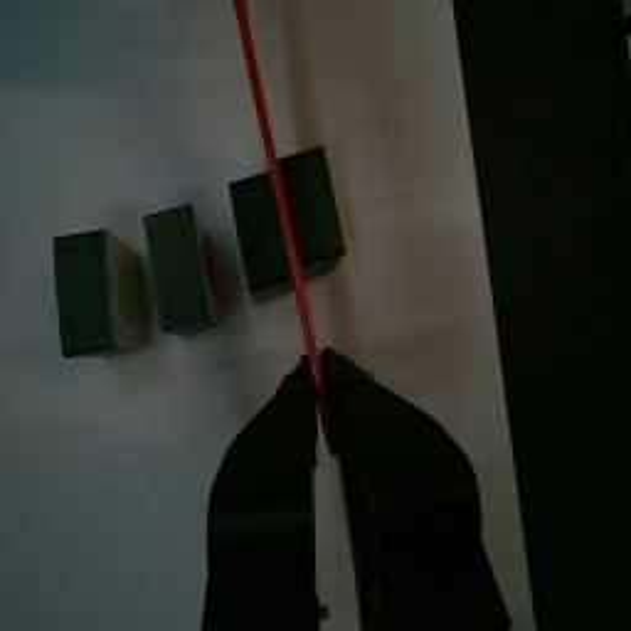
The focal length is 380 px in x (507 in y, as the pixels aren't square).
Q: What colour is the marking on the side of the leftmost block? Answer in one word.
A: Green
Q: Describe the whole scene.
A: A black gripper reaches in from the bottom over a pale surface in dim light, with a thin red stick between its jaws. Three dark green-topped blocks sit in a row, and two of them show a coloured patch on a pale side. A dark area runs down the right side of the view.
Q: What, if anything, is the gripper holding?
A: The gripper is holding a thin red stick.
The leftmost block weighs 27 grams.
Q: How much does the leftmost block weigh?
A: The leftmost block weighs 27 grams.
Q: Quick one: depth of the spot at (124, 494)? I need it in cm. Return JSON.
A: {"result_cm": 17.0}
